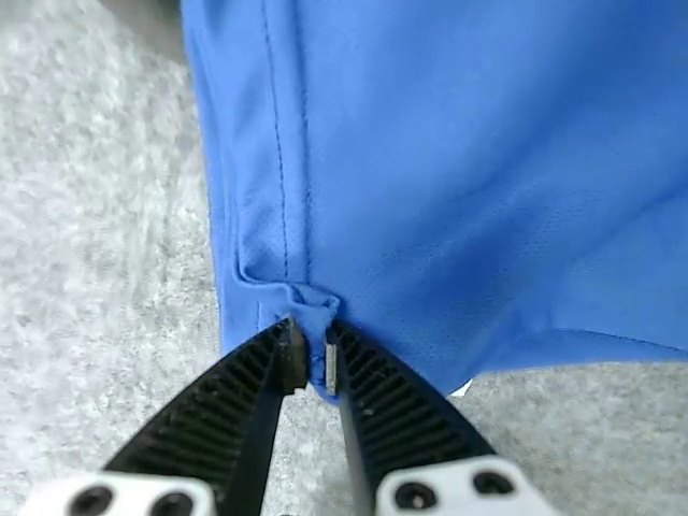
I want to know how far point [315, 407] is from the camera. Close to 172 millimeters.
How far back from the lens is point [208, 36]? Looks like 115 millimeters.
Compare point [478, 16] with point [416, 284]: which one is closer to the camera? Point [478, 16] is the nearer one.
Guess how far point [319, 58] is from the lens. That's 117 millimeters.
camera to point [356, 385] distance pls Depth: 105 millimeters.
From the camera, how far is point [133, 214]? Depth: 144 millimeters.
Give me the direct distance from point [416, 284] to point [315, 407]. Roughly 64 millimeters.
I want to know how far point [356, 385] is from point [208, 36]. 87 millimeters
